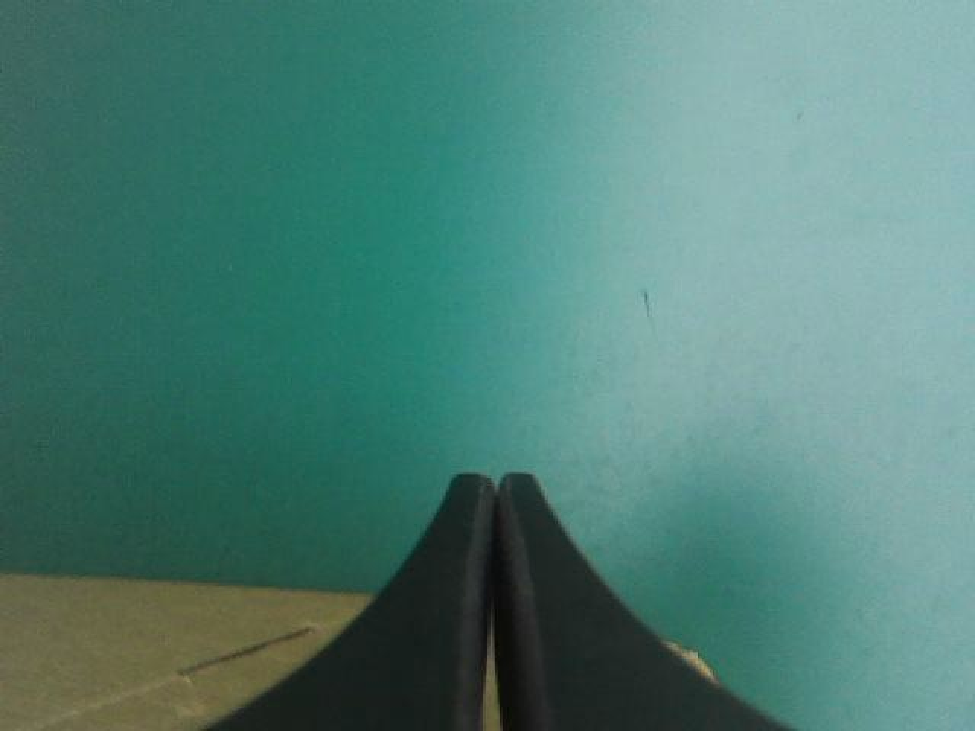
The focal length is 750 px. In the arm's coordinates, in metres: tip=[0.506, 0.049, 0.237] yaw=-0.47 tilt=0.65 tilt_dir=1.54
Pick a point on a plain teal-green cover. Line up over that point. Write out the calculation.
Plain teal-green cover: pixel (332, 252)
Spot straight below the gripper: (623, 514)
Gap right in the picture ≈ -0.125 m
Gap up in the picture ≈ 0.109 m
Picture right, in the arm's axes = (cos(yaw), sin(yaw)) = (cos(-0.47), sin(-0.47)) = (0.892, -0.453)
Picture up, in the arm's axes = (-sin(yaw), cos(yaw)) = (0.453, 0.892)
Move = gap right × picture right + gap up × picture up = -0.125 × (0.892, -0.453) + 0.109 × (0.453, 0.892) = (-0.062, 0.154) m
Goal = tip + move = (0.506, 0.049) + (-0.062, 0.154) = (0.444, 0.203) m
Length of the move = √((-0.062)² + 0.154²) = 0.166 m
Lined up before the move (within 0.02 m)? 0.166 ≥ 0.02, so no
